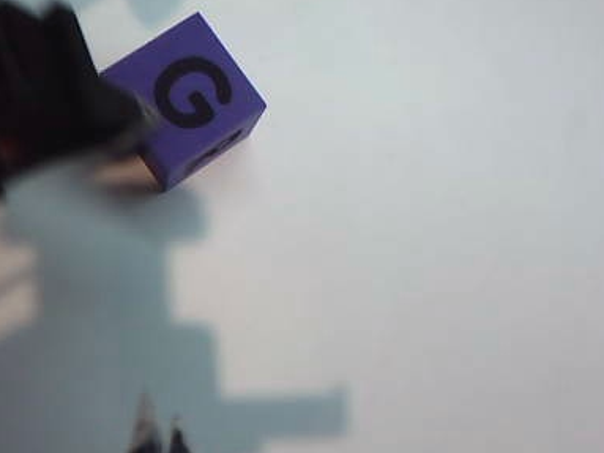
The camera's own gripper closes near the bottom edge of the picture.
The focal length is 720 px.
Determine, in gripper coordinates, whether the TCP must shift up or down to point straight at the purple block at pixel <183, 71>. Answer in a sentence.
For pointing at the purple block at pixel <183, 71>, the required vertical shift in the gripper frame is down.
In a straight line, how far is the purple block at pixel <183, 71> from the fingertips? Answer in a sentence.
The straight-line distance between the gripper tips and the purple block at pixel <183, 71> is 21.5 centimeters.
